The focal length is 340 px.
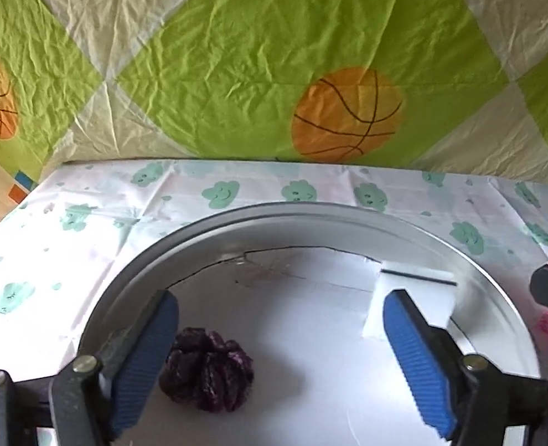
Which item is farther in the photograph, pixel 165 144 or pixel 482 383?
pixel 165 144

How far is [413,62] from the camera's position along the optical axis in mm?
363

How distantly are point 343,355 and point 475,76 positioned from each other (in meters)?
0.40

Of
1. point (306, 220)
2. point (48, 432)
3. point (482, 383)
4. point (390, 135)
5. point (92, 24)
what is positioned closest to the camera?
point (482, 383)

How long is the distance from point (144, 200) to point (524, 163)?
1.985 feet

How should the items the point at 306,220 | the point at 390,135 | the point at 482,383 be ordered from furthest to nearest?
the point at 390,135 → the point at 306,220 → the point at 482,383

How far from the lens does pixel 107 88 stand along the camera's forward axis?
0.38 meters

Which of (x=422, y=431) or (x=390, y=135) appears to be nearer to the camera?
(x=422, y=431)

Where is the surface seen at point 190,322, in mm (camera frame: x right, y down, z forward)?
(-62, 74, 241)

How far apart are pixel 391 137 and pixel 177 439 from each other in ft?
1.42

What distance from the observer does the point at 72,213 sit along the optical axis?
36.7cm

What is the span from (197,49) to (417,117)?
300 millimetres

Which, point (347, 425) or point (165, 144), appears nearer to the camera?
point (347, 425)

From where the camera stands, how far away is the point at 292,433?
0.584ft

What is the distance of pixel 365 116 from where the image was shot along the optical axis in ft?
1.36

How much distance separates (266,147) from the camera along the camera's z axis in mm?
450

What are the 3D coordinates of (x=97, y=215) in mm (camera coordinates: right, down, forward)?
(-212, -7, 367)

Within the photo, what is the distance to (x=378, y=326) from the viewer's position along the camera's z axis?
22.7cm

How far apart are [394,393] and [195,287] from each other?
17.1cm

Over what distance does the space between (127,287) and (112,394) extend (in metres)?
0.16

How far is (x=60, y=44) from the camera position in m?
0.34

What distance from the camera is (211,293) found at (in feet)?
0.87

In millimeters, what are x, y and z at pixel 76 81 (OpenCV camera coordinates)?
(-270, -188, 374)
